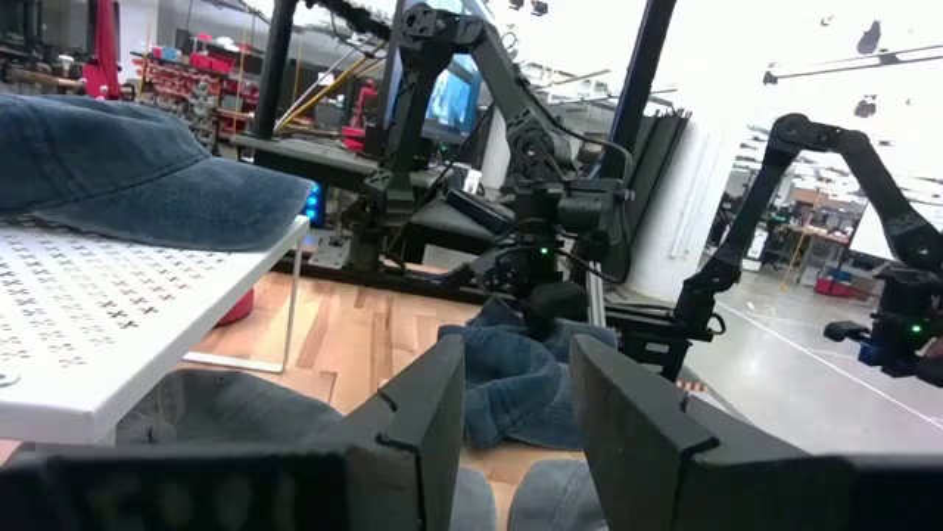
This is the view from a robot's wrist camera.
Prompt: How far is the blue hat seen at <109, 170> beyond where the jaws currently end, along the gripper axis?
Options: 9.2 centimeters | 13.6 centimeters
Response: 13.6 centimeters

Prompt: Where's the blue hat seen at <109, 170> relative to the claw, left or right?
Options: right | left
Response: left

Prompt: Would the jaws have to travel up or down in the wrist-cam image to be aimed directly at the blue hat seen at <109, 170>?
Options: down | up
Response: up

